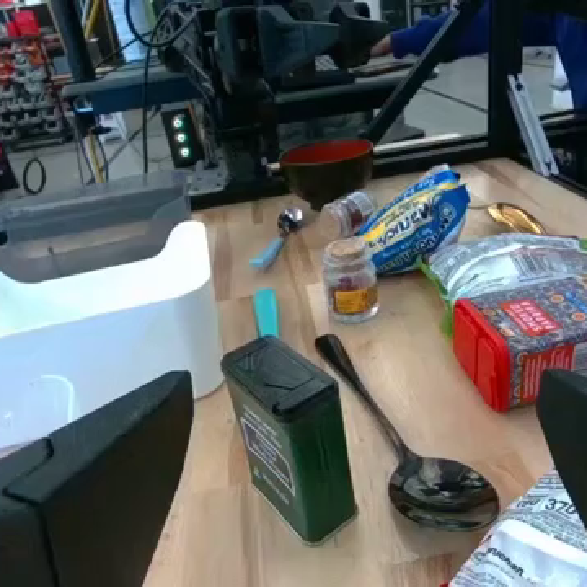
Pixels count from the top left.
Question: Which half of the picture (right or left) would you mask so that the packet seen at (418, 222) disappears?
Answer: right

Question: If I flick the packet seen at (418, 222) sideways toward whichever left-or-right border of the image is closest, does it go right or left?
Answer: right

